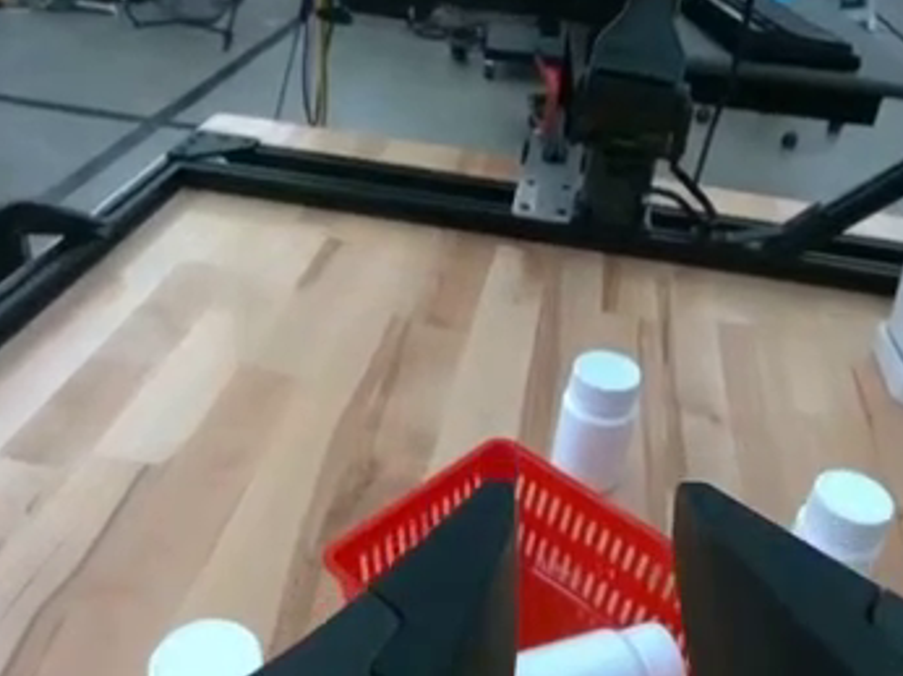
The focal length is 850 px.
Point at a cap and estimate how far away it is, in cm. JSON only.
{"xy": [210, 653], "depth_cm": 27.6}
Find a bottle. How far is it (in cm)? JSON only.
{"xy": [604, 387], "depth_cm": 42.8}
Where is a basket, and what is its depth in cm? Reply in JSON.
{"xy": [598, 567], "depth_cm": 38.6}
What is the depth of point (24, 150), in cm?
275.1
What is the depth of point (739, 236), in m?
0.69
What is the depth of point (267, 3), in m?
4.23
